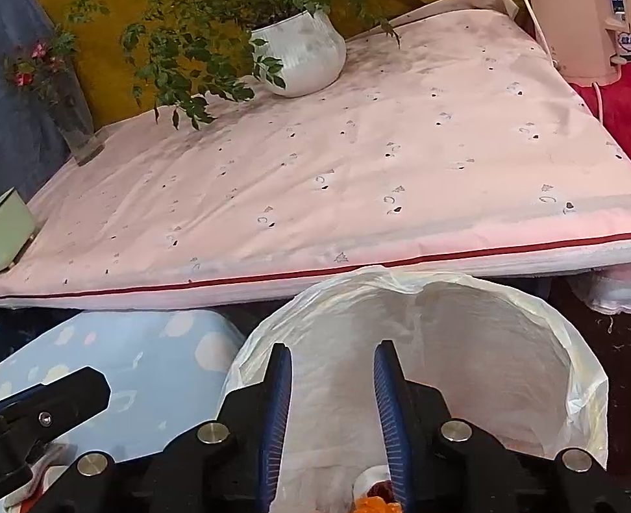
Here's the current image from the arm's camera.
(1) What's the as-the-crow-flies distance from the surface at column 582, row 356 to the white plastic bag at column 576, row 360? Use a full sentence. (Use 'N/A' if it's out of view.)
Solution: The distance separating the surface at column 582, row 356 and the white plastic bag at column 576, row 360 is roughly 0.005 meters.
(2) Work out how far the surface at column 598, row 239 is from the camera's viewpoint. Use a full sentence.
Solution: Measured from the camera, the surface at column 598, row 239 is 0.230 meters away.
